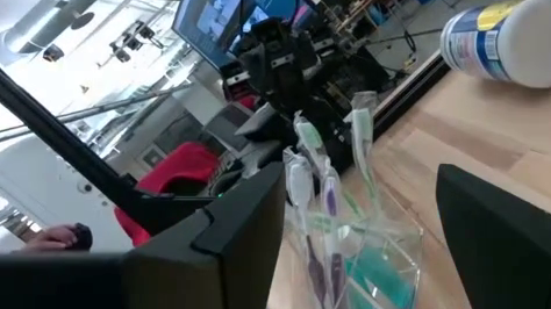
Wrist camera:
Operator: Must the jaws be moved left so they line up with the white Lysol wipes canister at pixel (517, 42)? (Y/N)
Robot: N.
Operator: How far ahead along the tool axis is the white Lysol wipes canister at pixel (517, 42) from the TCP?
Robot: 0.335 m.
